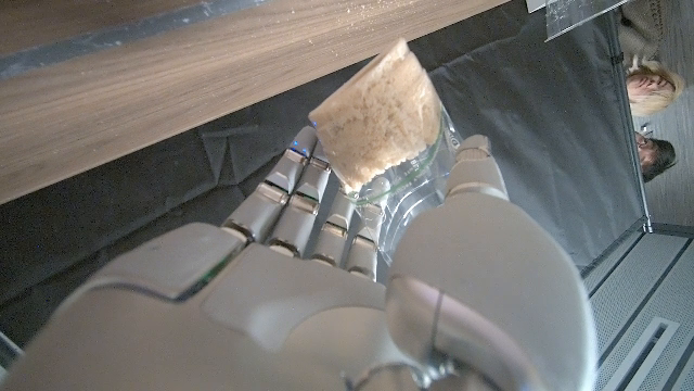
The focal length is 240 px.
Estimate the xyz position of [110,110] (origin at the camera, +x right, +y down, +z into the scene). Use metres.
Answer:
(-0.236, -0.085, 0.236)

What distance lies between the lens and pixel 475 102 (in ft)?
2.020

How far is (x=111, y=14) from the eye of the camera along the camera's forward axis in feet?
0.468

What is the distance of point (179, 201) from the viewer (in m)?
0.423

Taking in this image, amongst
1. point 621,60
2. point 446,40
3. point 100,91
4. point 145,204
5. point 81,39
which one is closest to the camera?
point 81,39

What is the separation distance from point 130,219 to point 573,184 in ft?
3.758

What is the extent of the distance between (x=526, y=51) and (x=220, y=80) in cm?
78.8

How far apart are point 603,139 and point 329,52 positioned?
986mm

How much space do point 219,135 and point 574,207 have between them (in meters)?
1.032

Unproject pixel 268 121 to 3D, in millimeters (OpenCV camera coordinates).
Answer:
(-157, -145, 456)

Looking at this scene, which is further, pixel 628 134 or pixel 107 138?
pixel 628 134

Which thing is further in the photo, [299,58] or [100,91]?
[299,58]

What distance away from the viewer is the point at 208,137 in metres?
0.427

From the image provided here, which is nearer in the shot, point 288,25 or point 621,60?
point 288,25

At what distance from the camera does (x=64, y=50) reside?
151 millimetres

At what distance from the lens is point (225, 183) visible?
1.454 feet

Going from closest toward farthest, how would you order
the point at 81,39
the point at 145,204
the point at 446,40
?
the point at 81,39
the point at 145,204
the point at 446,40

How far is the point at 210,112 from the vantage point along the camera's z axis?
370 mm

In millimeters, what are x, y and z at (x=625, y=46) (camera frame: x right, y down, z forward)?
(898, -478, 791)

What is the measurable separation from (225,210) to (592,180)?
43.50 inches

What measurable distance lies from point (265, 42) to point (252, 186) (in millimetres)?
260

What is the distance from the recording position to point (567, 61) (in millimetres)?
728

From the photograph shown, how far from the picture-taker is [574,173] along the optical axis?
77.1 centimetres
